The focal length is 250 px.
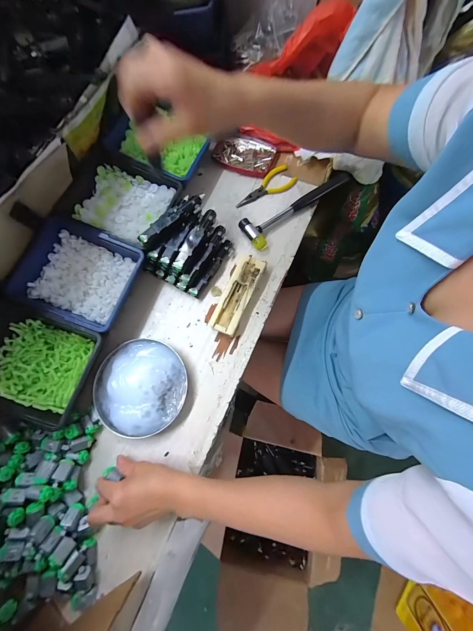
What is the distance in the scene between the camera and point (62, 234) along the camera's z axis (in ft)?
1.324

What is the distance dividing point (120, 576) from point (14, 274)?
45.8 cm

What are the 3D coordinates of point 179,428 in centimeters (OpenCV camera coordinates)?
(-8.8, 17.4, 37.9)

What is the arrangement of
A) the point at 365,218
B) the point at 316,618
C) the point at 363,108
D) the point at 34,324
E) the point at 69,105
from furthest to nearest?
the point at 316,618 → the point at 365,218 → the point at 34,324 → the point at 69,105 → the point at 363,108

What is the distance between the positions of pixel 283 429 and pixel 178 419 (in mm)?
459

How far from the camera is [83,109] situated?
361 mm

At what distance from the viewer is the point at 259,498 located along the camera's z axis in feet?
0.989

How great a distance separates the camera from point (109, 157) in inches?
17.20

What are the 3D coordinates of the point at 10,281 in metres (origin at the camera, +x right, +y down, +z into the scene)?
(-0.349, -0.052, 0.380)

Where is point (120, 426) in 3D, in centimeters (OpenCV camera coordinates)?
(-17.5, 16.7, 37.2)

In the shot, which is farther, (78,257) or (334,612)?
(334,612)

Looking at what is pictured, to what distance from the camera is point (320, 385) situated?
46.9 centimetres

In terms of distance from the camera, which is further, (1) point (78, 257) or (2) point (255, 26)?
(2) point (255, 26)

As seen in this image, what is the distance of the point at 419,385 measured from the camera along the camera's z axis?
0.668 feet

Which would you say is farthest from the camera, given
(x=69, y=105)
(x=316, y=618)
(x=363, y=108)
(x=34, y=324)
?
(x=316, y=618)

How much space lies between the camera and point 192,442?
375 mm

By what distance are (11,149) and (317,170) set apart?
0.499 meters

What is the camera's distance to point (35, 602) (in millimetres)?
312

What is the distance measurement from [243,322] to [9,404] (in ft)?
1.191

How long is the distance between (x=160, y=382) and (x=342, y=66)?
0.579m

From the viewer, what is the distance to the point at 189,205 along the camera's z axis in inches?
15.77

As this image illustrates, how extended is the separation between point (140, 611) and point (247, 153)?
76.0 centimetres
